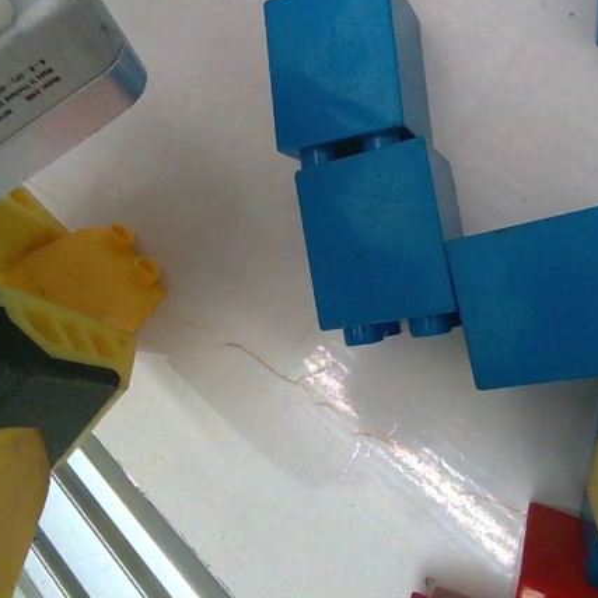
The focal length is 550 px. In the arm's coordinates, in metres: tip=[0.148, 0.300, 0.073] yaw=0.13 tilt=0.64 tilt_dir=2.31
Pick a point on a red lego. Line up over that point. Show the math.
Red lego: at (559, 558)
Going straight down, the gripper lands at: (407, 394)
Error right in the image ~ 0.037 m
Error up in the image ~ -0.026 m
Image right, in the arm's axes = (cos(yaw), sin(yaw)) = (cos(0.13), sin(0.13)) = (0.992, 0.130)
Image up, in the arm's axes = (-sin(yaw), cos(yaw)) = (-0.130, 0.992)
Move = error right * image right + error up * image up = 0.037 * (0.992, 0.130) + (-0.026) * (-0.130, 0.992) = (0.040, -0.021) m
Target = tip + move = (0.148, 0.300) + (0.040, -0.021) = (0.188, 0.279) m
Length of the move = sqrt(0.040**2 + (-0.021)**2) = 0.045 m
Lined up already (within 0.02 m)? 0.045 >= 0.02, so no
